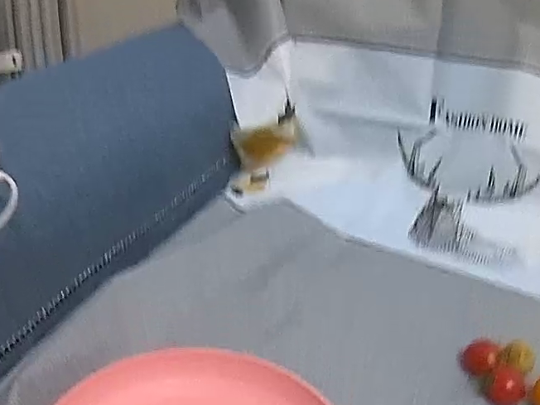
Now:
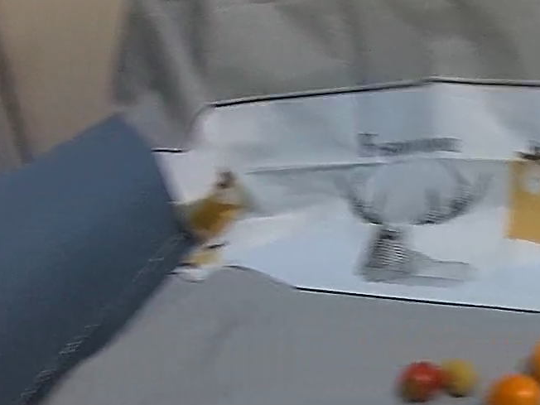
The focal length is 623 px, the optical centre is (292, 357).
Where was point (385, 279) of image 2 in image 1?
[433, 248]
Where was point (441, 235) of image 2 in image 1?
[493, 216]
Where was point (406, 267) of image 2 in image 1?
[454, 239]
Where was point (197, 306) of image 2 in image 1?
[245, 236]
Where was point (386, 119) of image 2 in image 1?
[460, 91]
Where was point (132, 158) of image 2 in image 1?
[201, 71]
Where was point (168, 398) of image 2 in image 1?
[210, 326]
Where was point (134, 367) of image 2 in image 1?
[177, 287]
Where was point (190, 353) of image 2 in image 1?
[235, 283]
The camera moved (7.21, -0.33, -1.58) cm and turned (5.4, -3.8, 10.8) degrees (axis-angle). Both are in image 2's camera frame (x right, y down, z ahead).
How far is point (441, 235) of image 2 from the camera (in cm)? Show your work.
Match in image 1: (493, 216)
Lens distortion: too large to triangulate
Estimated depth ≈ 66.0 cm
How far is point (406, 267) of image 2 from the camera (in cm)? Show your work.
Match in image 1: (454, 239)
Lens distortion: too large to triangulate
Estimated depth ≈ 63.6 cm
